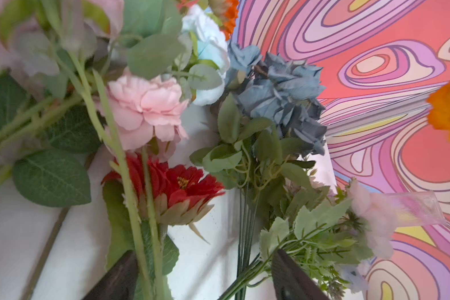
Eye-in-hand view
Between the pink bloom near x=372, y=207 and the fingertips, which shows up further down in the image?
the fingertips
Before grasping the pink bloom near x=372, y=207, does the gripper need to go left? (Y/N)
N
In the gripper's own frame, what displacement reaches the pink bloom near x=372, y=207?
right 17.2 centimeters, down 4.6 centimeters, forward 8.8 centimeters
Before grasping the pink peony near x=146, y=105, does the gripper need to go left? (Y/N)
Y
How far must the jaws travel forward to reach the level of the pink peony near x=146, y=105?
5.2 centimeters
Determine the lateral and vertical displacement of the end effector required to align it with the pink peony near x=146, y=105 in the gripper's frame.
left 3.3 centimeters, up 6.0 centimeters
